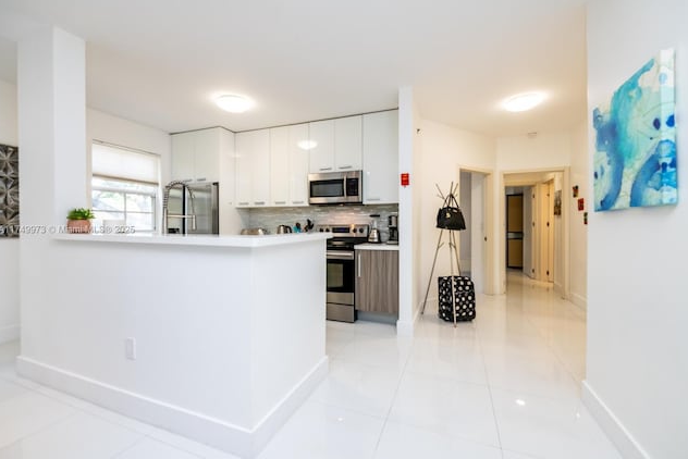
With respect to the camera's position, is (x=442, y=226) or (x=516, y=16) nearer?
(x=516, y=16)

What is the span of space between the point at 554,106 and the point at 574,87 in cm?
48

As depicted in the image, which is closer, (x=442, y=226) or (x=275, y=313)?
(x=275, y=313)

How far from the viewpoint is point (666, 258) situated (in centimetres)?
116

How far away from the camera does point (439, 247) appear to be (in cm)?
408

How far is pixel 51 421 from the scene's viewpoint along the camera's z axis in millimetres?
1625

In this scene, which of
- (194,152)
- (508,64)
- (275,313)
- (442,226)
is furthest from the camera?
(194,152)

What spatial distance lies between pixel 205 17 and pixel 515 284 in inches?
238

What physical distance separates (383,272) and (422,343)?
83 cm

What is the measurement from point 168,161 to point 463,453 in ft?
15.8

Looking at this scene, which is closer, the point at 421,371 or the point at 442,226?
the point at 421,371

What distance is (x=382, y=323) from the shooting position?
3.40 metres

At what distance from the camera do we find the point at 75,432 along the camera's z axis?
60.6 inches

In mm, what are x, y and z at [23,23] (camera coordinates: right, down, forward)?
(-2200, -1415, 2006)

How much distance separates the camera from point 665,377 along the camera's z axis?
115 cm

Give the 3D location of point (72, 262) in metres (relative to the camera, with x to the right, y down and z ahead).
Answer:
(-1.77, 0.22, 1.89)

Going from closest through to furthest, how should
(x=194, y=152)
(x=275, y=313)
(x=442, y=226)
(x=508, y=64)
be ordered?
1. (x=275, y=313)
2. (x=508, y=64)
3. (x=442, y=226)
4. (x=194, y=152)

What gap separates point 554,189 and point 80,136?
642 centimetres

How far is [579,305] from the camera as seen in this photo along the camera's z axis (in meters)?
3.94

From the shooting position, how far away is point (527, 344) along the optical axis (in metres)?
2.73

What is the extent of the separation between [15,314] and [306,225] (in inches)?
125

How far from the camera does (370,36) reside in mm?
2163

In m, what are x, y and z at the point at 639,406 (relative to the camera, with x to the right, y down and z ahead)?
(1.33, 0.80, 1.30)
